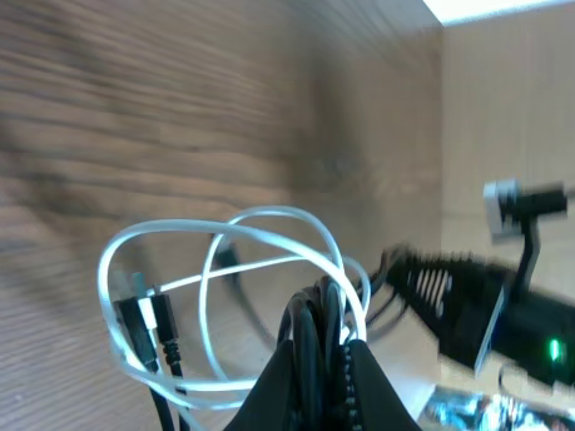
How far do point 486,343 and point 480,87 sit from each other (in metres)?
0.712

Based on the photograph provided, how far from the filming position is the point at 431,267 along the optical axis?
11.86 inches

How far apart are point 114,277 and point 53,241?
4.1cm

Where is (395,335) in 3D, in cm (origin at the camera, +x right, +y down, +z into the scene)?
(17.8, 19.7, 65.6)

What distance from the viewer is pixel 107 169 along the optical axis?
0.241 meters

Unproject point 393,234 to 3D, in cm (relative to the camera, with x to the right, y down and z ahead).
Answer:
(17.0, 3.1, 63.7)

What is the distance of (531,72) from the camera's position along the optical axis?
756mm

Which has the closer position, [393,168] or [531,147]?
[393,168]

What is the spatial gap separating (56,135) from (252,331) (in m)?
0.212

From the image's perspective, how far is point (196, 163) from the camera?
296 mm

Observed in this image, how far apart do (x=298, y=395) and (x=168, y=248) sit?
0.717ft

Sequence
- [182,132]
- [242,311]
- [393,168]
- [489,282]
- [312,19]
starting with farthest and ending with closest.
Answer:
[393,168], [312,19], [242,311], [182,132], [489,282]

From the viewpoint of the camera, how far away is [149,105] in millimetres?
263

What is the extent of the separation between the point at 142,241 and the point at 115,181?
0.040 m

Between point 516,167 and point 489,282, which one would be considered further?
point 516,167

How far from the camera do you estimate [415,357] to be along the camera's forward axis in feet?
2.484

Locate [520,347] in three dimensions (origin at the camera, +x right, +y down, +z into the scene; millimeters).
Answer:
(153, 87, 253)

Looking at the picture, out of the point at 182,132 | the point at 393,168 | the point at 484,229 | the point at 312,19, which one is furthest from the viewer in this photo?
the point at 484,229

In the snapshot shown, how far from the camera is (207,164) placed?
0.304 metres

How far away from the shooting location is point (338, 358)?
3.32 inches

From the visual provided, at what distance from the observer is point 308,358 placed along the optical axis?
0.080m

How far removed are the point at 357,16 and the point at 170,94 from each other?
333 mm

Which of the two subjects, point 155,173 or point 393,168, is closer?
point 155,173
